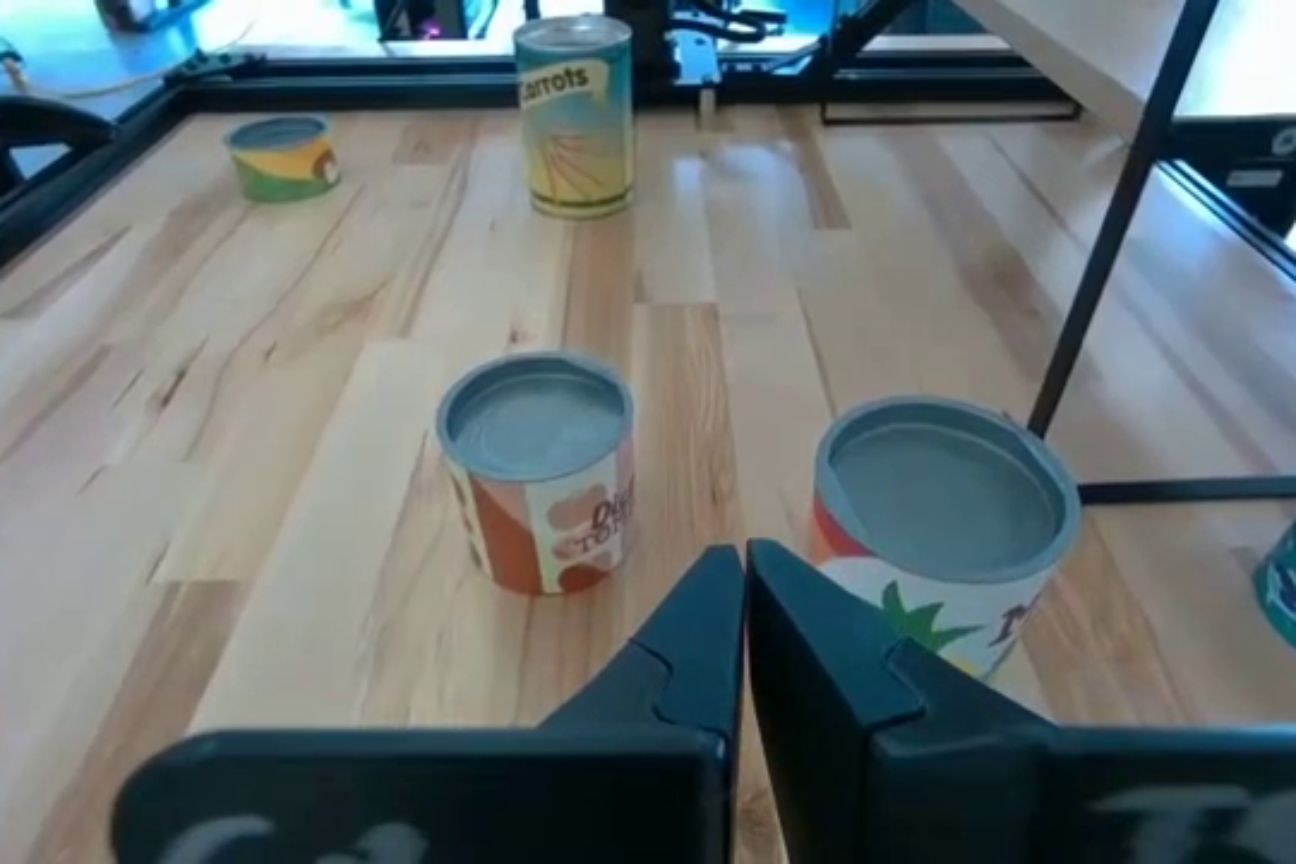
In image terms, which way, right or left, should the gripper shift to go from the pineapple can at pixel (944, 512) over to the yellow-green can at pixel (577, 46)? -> Left.
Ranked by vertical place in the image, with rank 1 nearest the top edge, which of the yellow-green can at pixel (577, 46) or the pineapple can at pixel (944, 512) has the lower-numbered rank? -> The yellow-green can.
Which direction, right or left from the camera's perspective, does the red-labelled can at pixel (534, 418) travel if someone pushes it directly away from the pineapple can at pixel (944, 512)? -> Left.
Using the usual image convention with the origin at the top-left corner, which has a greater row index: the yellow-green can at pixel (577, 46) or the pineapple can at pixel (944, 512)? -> The pineapple can.
